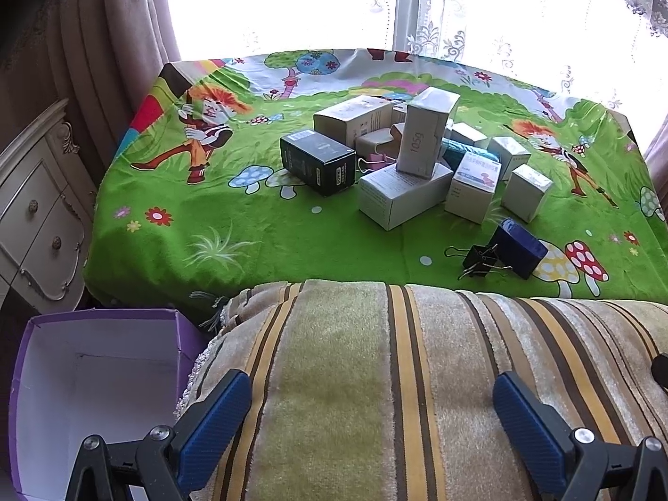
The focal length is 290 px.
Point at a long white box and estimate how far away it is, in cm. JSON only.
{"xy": [405, 193], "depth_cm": 23.2}
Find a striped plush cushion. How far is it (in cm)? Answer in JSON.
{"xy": [424, 386], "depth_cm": 11.1}
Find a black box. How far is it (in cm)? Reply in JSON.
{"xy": [318, 163], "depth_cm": 24.6}
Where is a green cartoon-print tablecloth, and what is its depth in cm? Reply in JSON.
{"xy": [226, 225], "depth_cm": 25.0}
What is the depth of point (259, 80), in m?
0.473
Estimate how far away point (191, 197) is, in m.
0.272
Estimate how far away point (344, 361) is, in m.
0.119
